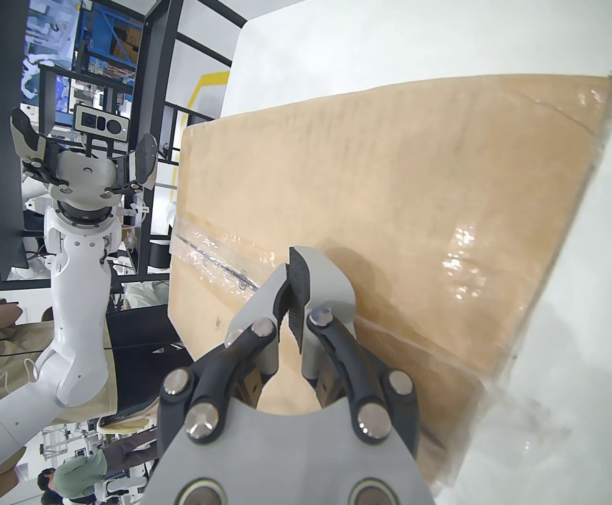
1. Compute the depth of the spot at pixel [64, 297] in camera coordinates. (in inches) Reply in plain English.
In camera coordinates, the spot at pixel [64, 297] has a depth of 14 in.
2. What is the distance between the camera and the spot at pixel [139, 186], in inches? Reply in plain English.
The spot at pixel [139, 186] sits 11 in from the camera.
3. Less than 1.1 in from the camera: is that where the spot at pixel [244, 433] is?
no
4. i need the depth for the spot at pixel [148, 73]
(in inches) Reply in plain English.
Seen from the camera, the spot at pixel [148, 73] lies at a depth of 24 in.
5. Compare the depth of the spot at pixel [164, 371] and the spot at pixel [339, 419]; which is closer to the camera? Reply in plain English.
Between the spot at pixel [164, 371] and the spot at pixel [339, 419], the one that comes first in depth is the spot at pixel [339, 419].
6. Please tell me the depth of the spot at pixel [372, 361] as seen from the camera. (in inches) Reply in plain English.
Relative to the camera, the spot at pixel [372, 361] sits at a depth of 3 in.
